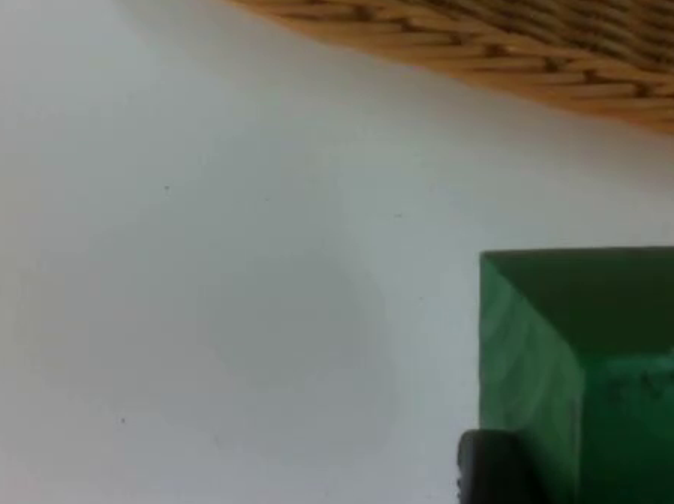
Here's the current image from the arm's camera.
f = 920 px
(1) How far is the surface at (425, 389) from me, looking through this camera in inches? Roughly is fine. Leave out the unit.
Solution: 11
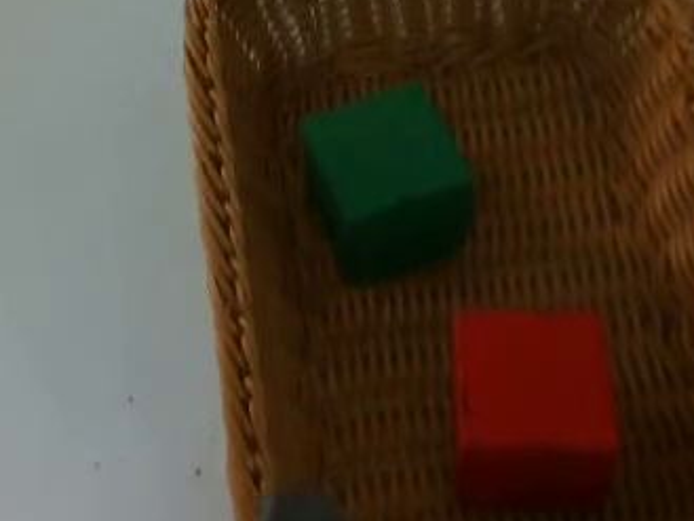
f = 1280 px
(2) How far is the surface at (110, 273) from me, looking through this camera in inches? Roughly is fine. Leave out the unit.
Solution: 20
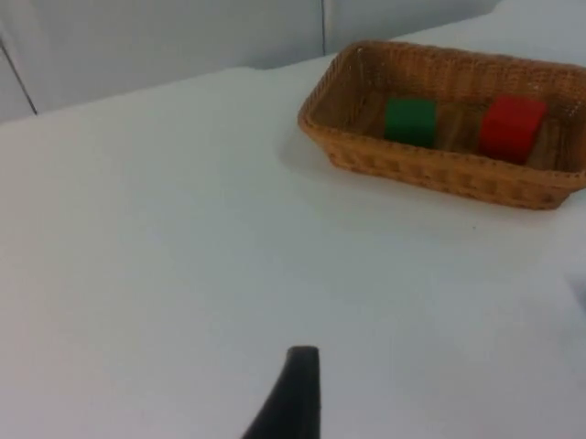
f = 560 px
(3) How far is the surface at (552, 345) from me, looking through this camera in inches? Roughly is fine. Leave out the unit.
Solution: 18
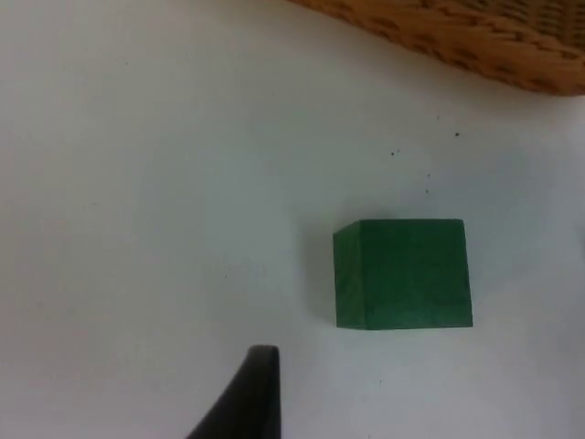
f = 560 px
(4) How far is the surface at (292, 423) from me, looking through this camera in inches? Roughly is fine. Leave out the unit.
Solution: 11
